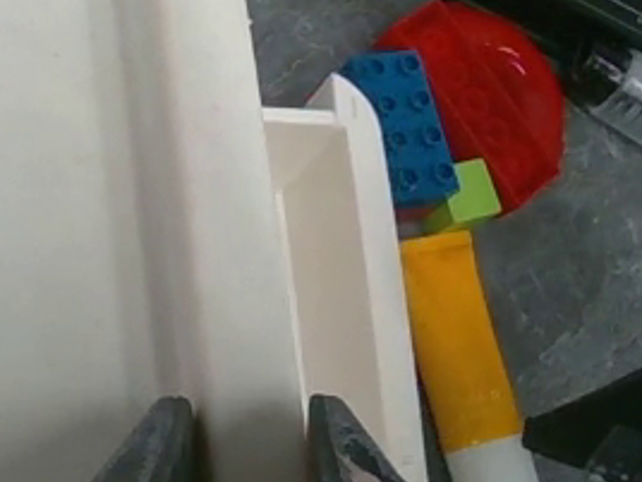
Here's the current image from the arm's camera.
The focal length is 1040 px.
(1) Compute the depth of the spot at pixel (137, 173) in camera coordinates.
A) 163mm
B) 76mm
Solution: A) 163mm
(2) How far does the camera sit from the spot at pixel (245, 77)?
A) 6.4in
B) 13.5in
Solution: A) 6.4in
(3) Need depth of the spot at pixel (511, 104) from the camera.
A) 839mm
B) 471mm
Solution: B) 471mm
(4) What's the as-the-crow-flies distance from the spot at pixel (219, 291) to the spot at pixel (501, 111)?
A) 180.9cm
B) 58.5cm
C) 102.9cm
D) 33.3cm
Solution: D) 33.3cm
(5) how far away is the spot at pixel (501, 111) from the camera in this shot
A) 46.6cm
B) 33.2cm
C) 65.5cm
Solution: A) 46.6cm
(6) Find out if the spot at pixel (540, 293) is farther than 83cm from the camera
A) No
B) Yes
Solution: A) No
